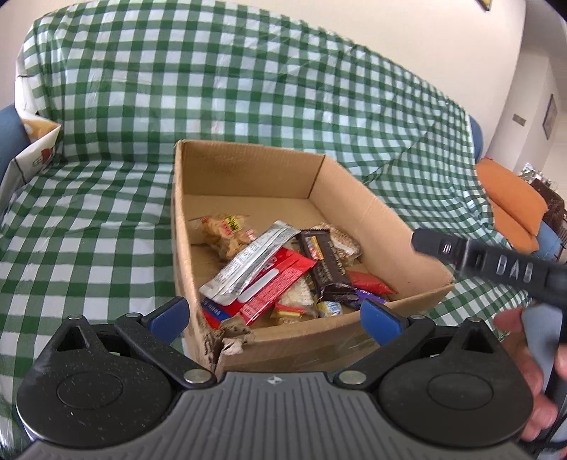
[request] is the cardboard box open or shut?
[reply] the box is open at the top.
[request] How far is the open cardboard box at (340, 197) from where the picture was taken? In m, please. Roughly is fine.
[reply] About 0.47m
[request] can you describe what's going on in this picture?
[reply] a cardboard box holding a mix of wrapped packets sits on a green and white checked cloth. black gripper parts show at the bottom and right, with a hand at the right edge. behind it there's a pale wall and some orange and blue cushion-like things.
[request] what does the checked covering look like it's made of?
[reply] it looks like woven fabric.
[request] What's the range from the camera to the silver bar at (247, 262)? In m, please. Roughly is fine.
[reply] About 0.29m
[request] Give the depth of the dark brown bar at (327, 262) relative to the camera. In m, please. Roughly is fine.
[reply] About 0.33m
